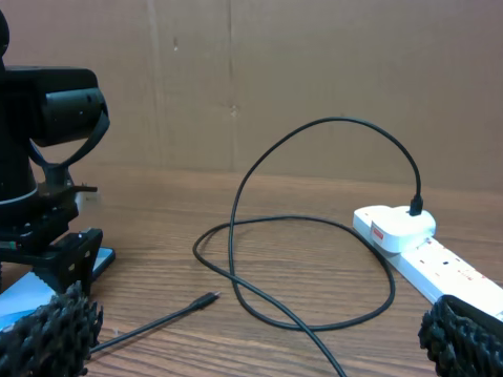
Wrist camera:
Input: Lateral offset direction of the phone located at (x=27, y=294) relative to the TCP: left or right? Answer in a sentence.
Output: In the photo, the phone located at (x=27, y=294) is found to the left of the gripper.
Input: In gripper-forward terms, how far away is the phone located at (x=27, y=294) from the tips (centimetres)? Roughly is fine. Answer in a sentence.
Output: In the pointing direction, the distance still to close between the jaws and the phone located at (x=27, y=294) is 19 cm.
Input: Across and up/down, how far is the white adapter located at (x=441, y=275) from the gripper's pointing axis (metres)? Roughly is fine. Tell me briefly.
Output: It's 0.17 m right and 0.15 m down.
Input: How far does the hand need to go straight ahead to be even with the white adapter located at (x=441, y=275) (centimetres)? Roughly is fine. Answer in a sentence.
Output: The fingertips would draw even with the white adapter located at (x=441, y=275) after a forward move of 20 cm.
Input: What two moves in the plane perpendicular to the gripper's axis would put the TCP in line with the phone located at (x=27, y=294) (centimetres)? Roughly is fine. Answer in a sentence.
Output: It's 25 cm left and 17 cm down in the gripper's frame.
